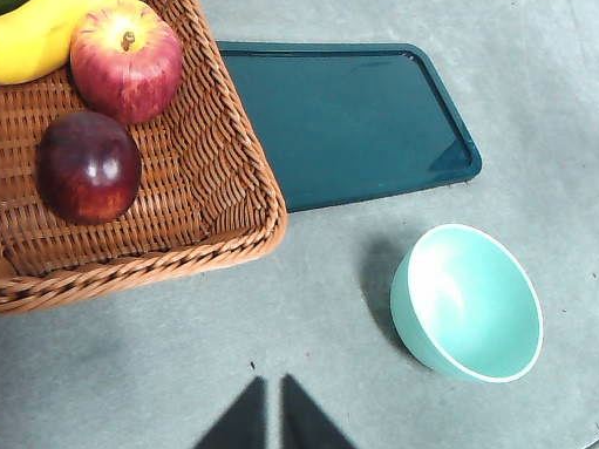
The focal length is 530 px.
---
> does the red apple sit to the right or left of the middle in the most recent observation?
Left
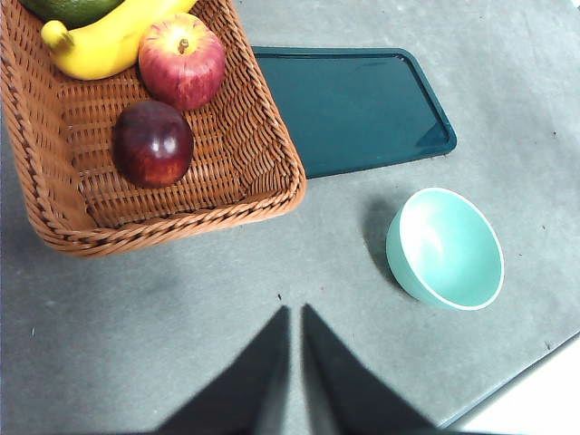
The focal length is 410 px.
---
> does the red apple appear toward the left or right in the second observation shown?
Left
